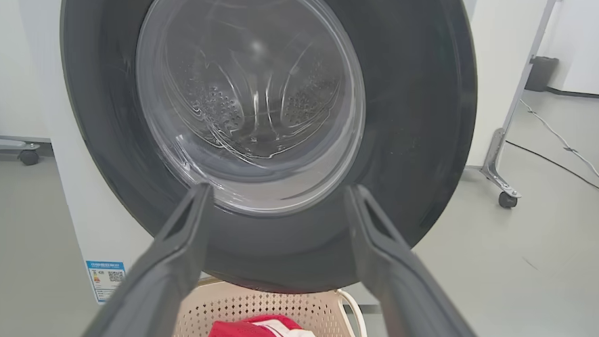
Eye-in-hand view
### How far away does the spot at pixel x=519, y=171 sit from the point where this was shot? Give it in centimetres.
139.9 centimetres

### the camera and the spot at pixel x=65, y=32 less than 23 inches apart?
Yes

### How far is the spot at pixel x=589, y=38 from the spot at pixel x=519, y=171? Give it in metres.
1.628 metres

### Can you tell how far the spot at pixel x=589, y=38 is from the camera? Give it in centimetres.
223.1 centimetres

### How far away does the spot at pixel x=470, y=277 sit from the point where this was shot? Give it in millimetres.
804 millimetres

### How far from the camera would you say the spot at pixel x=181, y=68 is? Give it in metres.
0.436 metres

